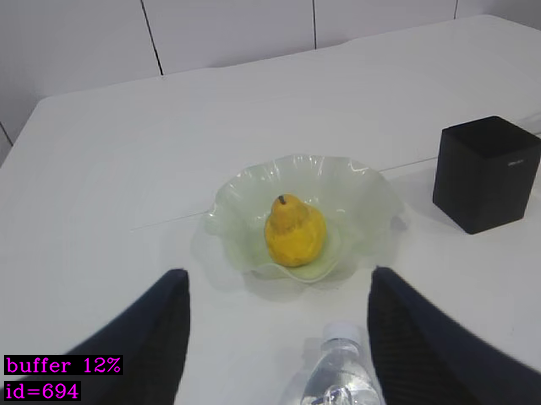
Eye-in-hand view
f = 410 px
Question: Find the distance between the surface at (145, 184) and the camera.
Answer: 65 centimetres

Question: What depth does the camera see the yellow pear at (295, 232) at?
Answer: 43 centimetres

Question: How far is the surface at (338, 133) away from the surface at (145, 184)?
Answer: 33 centimetres

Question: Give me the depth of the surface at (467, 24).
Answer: 108 centimetres

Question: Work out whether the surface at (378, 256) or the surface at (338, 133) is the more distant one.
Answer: the surface at (338, 133)

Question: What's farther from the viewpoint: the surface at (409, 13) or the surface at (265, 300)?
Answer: the surface at (409, 13)

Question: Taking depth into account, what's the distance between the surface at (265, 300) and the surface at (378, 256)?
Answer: 14 centimetres

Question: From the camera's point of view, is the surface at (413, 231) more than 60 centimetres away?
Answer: no

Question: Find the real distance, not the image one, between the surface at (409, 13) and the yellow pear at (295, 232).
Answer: 91 centimetres

